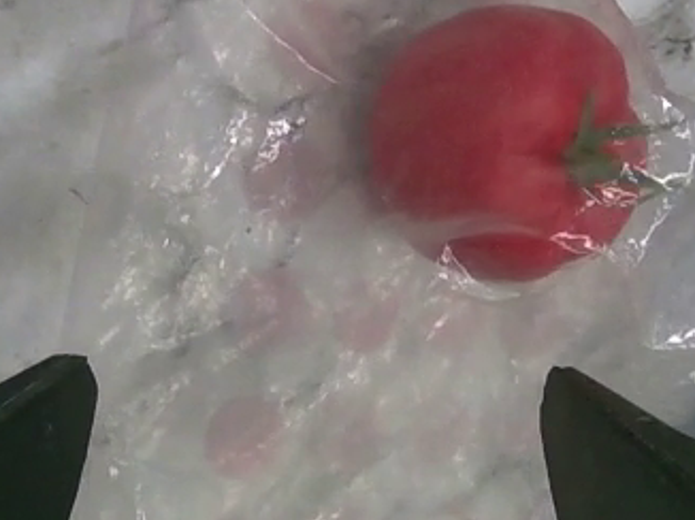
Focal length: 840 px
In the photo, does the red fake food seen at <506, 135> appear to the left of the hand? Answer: No
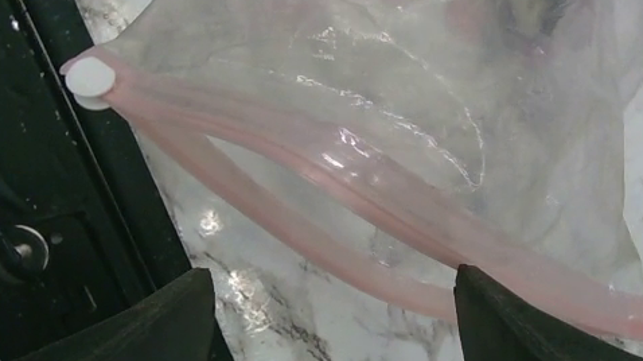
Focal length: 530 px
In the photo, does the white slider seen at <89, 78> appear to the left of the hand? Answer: Yes
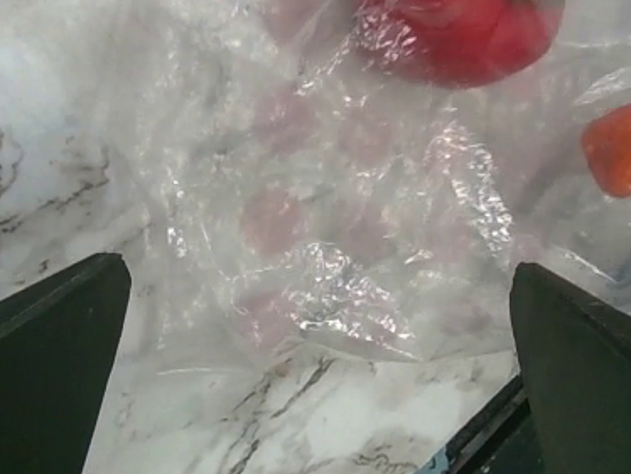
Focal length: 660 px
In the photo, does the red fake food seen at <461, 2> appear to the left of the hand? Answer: No
